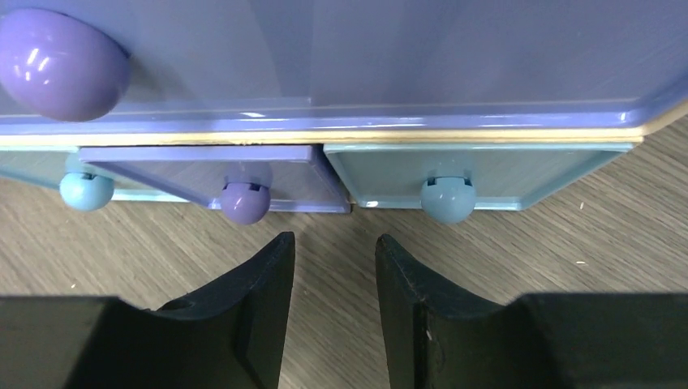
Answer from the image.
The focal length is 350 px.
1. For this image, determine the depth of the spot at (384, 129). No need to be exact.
Maybe 9 cm.
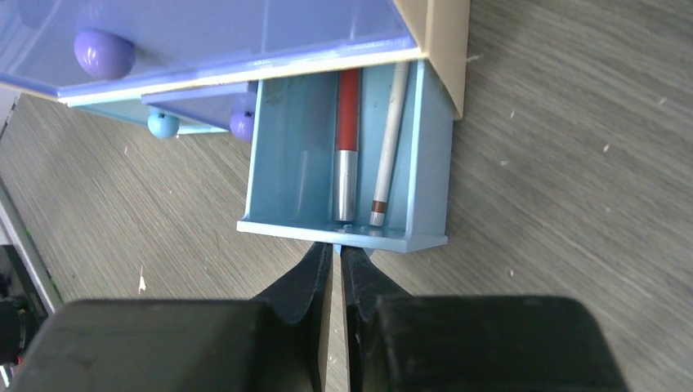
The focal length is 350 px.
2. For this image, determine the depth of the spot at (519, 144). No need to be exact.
Maybe 17 cm.
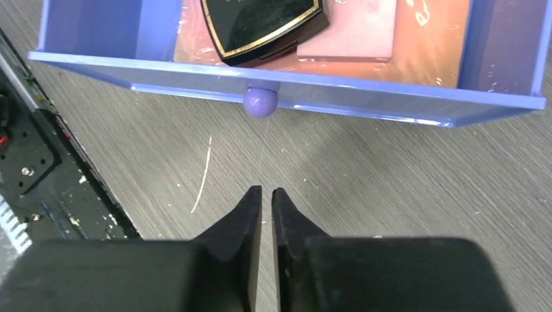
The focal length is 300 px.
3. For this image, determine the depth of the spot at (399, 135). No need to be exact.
Maybe 26 cm.
